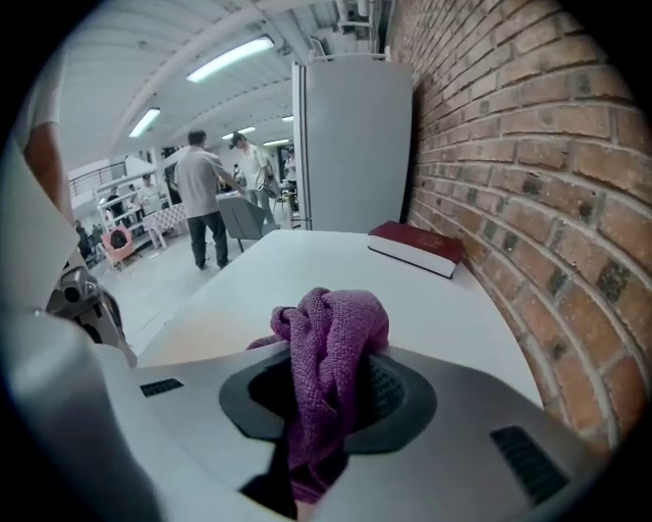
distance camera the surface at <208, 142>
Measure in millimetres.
It's roughly 3454mm from the lens.
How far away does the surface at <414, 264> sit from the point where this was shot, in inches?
I'd estimate 13.4in.
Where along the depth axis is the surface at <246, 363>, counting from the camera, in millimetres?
It's roughly 63mm from the lens.
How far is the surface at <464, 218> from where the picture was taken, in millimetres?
The camera is 344mm from the surface at <464, 218>.
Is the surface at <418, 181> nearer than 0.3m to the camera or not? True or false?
False
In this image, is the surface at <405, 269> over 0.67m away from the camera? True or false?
False
